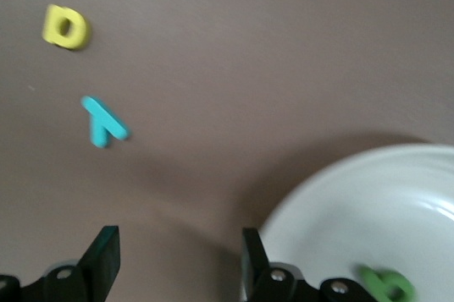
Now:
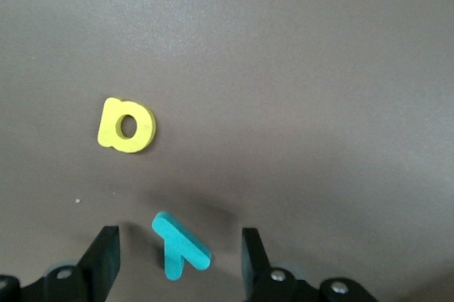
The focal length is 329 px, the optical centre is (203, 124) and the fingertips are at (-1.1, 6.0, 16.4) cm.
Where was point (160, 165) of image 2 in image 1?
[91, 60]
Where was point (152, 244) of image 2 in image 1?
[81, 117]
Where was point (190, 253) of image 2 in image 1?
[109, 124]
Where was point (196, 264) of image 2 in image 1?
[115, 134]
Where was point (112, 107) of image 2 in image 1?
[53, 11]
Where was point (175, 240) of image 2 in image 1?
[99, 115]
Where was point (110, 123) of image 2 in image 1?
[51, 23]
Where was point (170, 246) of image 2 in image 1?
[95, 119]
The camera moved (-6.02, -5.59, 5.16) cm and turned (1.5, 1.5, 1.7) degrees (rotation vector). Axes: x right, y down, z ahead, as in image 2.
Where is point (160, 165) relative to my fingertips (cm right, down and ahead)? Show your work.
Same point in image 1: (91, 60)
Lens distortion: small
Corrected for the turn = (91, 60) rotated by (-1.5, -1.5, -1.7) degrees = (80, 72)
Parallax in y = 72 - 165 = -93 px
Pixels from centre = 72 - 124 = -52 px
Depth = (focal length * move down - pixels from centre * move ahead) / parallax = (329 * (-5.59) - (-52) * 5.16) / (-93) = (-1839.11 - (-268.32)) / (-93) = -1570.79 / (-93) = 16.9 cm
Right of the camera = (x - centre x) * depth / focal length = (160 - 203) * 16.9 / 329 = -2.2 cm
Down from the camera = (y - centre y) * depth / focal length = (165 - 124) * 16.9 / 329 = 2.1 cm
From the fingertips = (right, down, depth) - fingertips = (-2.2, 2.1, 16.9) - (-1.1, 6.0, 16.4) = (-1.1, -3.9, 0.5) cm
If I closed now, would that point be between the fingertips? no
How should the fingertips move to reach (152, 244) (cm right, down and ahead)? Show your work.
Same point in image 1: (81, 117)
Lens distortion: small
Corrected for the turn = (81, 117) rotated by (-1.5, -1.5, -1.7) degrees = (71, 129)
Parallax in y = 129 - 244 = -115 px
Pixels from centre = 129 - 124 = 5 px
Depth = (focal length * move down - pixels from centre * move ahead) / parallax = (329 * (-5.59) - 5 * 5.16) / (-115) = (-1839.11 - 25.8) / (-115) = -1864.91 / (-115) = 16.2 cm
Right of the camera = (x - centre x) * depth / focal length = (152 - 203) * 16.2 / 329 = -2.5 cm
Down from the camera = (y - centre y) * depth / focal length = (244 - 124) * 16.2 / 329 = 5.9 cm
From the fingertips = (right, down, depth) - fingertips = (-2.5, 5.9, 16.2) - (-1.1, 6.0, 16.4) = (-1.4, -0.1, -0.2) cm
If I closed now, would that point be between the fingertips? yes
